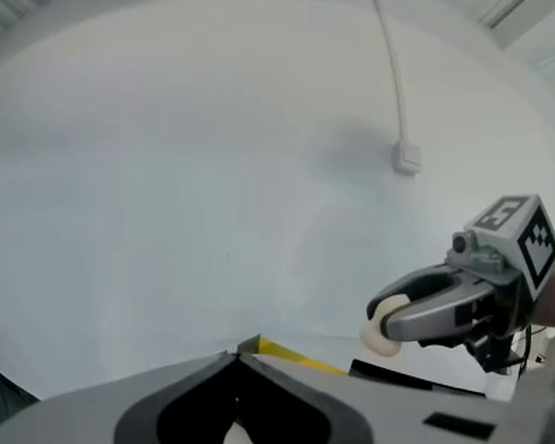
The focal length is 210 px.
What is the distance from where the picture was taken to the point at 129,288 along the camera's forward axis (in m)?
0.54

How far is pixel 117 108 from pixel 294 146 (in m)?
0.63

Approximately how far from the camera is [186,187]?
0.59 meters

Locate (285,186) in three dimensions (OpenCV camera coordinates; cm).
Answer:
(2.5, -10.4, 62.3)

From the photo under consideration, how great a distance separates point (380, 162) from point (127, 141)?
2.678 ft

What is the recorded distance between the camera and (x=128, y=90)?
59.2 cm

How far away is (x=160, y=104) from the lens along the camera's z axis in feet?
1.97

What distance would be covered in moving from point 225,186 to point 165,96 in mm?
389

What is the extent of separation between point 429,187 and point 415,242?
0.20 m

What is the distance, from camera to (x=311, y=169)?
63.6cm

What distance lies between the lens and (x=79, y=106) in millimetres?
565

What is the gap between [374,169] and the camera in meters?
0.66

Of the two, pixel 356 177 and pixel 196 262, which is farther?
pixel 356 177

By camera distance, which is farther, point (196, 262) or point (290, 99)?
point (290, 99)

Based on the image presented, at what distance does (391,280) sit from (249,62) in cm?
84.4

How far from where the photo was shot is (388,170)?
0.67 metres

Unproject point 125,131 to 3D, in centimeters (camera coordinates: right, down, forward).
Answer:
(-48.9, -32.4, 58.0)

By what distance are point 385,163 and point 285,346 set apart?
24.66 inches

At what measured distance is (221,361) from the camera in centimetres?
8.9

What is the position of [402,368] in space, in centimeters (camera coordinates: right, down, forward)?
(33.7, 35.6, 44.2)
